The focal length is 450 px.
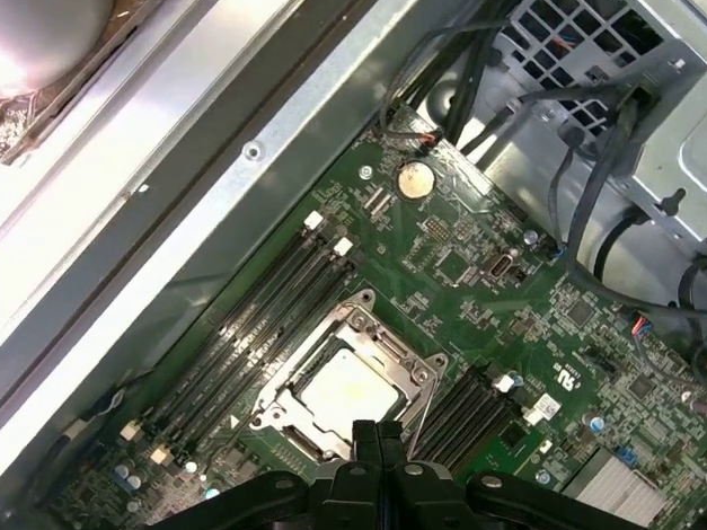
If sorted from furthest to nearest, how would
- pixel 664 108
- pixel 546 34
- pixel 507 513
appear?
pixel 546 34 > pixel 664 108 > pixel 507 513

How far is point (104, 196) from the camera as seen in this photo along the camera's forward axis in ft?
0.881

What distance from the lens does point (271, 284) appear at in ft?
0.811

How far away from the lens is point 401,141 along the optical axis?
0.251 metres

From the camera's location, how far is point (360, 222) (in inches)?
9.88

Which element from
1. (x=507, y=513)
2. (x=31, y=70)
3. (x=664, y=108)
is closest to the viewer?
(x=507, y=513)

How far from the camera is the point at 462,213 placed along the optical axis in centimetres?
25.4

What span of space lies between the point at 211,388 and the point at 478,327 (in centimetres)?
15.4

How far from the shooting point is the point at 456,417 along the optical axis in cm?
25.2

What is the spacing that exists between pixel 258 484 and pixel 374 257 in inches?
6.38

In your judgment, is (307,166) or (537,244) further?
(537,244)

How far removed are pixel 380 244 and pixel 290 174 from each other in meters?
0.084

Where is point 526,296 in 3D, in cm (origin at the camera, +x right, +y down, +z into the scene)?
(9.9, 1.8, 25.7)

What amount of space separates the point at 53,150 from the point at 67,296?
0.218m

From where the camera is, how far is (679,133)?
0.174 meters

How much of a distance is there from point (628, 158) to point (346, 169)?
0.442 feet

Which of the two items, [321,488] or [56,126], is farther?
[56,126]

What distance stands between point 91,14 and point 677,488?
1.443 ft

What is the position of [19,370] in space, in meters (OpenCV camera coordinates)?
(-0.075, 0.024, 0.098)

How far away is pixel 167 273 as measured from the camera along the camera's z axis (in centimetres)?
10.1

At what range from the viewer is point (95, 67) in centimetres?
26.4

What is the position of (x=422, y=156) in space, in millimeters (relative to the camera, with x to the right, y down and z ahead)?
(39, -61, 252)

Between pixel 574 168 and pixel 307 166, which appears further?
pixel 574 168
